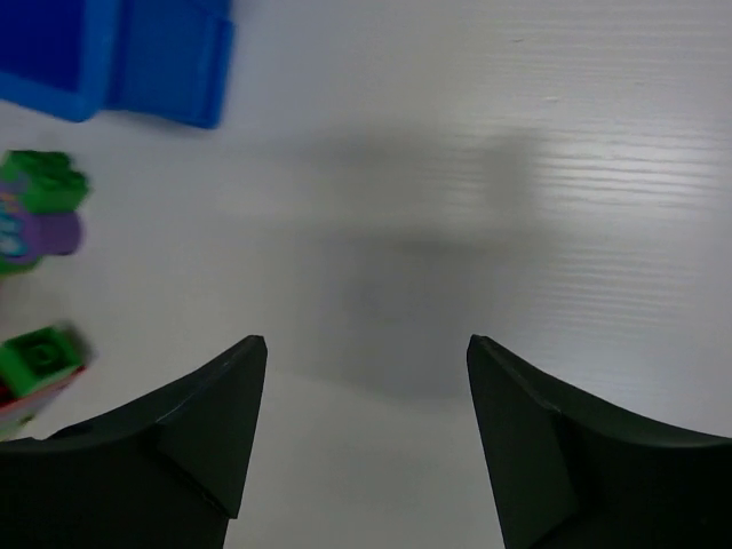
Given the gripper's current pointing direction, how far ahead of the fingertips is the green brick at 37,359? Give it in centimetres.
5.8
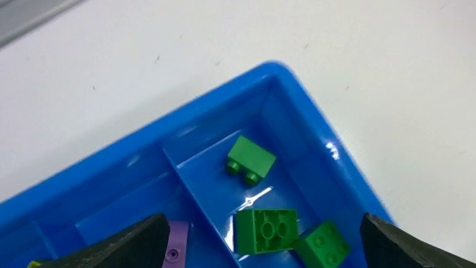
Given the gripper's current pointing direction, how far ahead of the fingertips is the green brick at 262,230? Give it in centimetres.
5.2
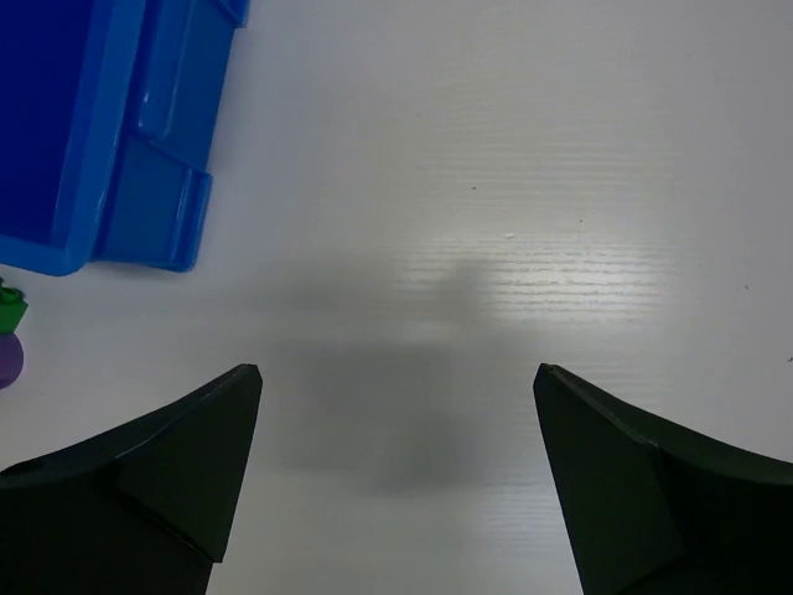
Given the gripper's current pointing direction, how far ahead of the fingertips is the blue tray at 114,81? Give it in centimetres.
9.8
